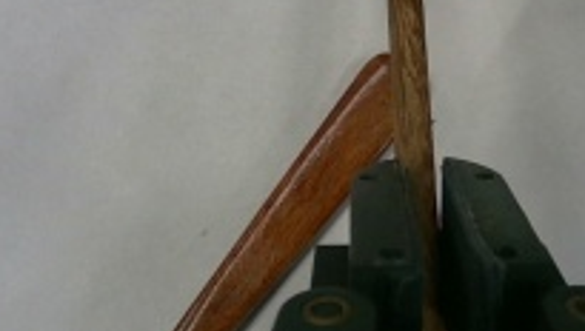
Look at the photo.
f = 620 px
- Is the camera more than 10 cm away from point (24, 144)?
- Yes.
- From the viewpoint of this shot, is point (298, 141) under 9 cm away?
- No.
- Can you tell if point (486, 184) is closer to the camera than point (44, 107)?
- Yes.
